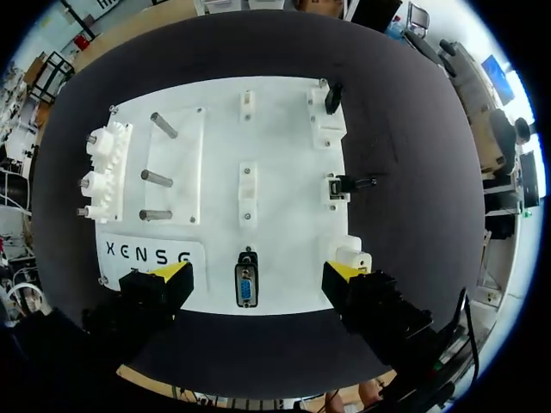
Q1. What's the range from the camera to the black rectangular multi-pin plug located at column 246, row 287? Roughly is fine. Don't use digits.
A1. Eleven centimetres

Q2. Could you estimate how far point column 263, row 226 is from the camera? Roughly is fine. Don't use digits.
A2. Sixteen centimetres

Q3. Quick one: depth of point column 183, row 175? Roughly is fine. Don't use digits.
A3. Sixteen centimetres

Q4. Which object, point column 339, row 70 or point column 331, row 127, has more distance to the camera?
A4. Point column 339, row 70

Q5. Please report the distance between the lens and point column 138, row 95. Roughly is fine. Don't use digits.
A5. Eighteen centimetres

